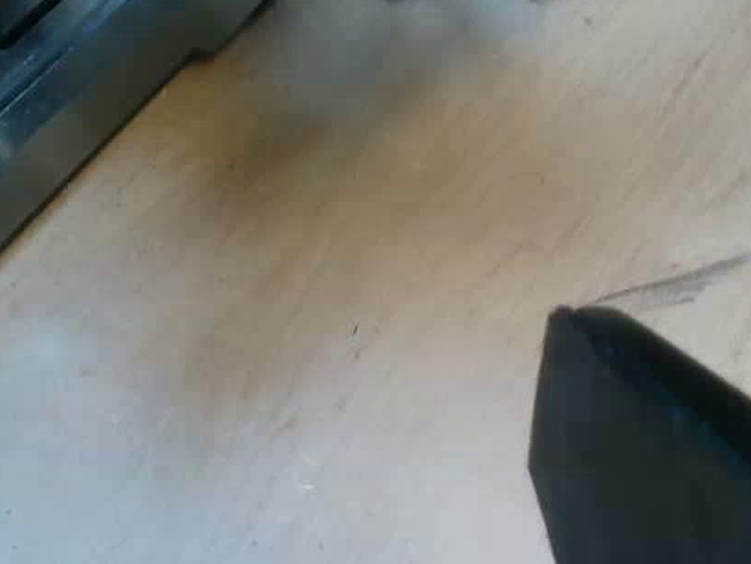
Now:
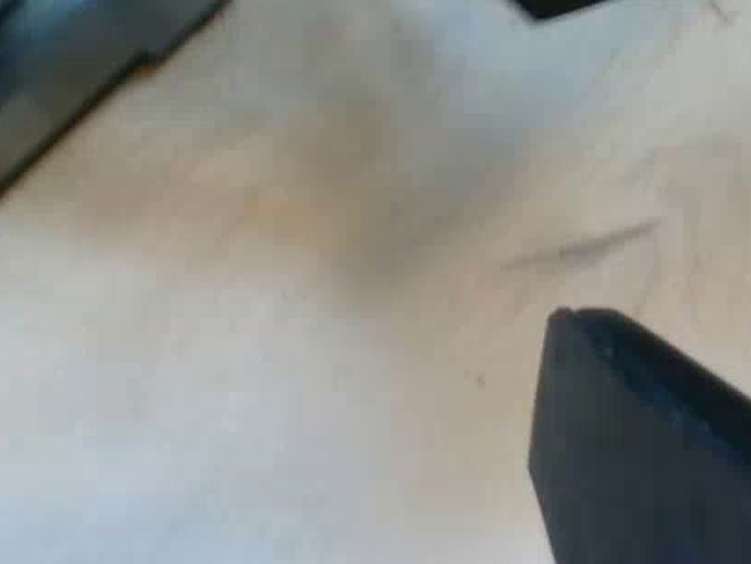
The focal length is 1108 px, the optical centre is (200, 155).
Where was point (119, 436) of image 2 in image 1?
[179, 490]
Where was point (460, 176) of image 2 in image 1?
[539, 195]
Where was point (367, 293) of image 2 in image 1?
[443, 328]
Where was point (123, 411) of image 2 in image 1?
[182, 460]
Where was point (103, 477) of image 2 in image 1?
[162, 537]
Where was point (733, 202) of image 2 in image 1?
out of view
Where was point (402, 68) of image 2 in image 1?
[471, 70]
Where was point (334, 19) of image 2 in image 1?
[395, 12]
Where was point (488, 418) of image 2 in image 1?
hidden
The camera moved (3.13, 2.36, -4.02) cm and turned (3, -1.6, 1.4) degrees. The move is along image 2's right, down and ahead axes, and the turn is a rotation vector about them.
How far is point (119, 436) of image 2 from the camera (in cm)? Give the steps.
In image 1: (179, 490)
Lens distortion: small
With the camera's turn undone = (179, 490) rotated by (-3, 1.6, -1.4) degrees = (219, 554)
Parallax in y = 554 - 436 = 118 px
Pixels from centre = 554 - 155 = 399 px
Depth = (focal length * move down - pixels from centre * move ahead) / parallax = (1108 * 2.36 - 399 * (-4.02)) / 118 = (2614.88 - (-1603.98)) / 118 = 4218.86 / 118 = 35.8 cm
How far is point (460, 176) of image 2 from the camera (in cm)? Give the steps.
In image 1: (539, 195)
Lens distortion: small
With the camera's turn undone = (539, 195) rotated by (-3, 1.6, -1.4) degrees = (576, 245)
Parallax in x = 576 - 460 = 116 px
Pixels from centre = 576 - 200 = 376 px
Depth = (focal length * move right - pixels from centre * move ahead) / parallax = (1108 * 3.13 - 376 * (-4.02)) / 116 = (3468.04 - (-1511.52)) / 116 = 4979.56 / 116 = 42.9 cm
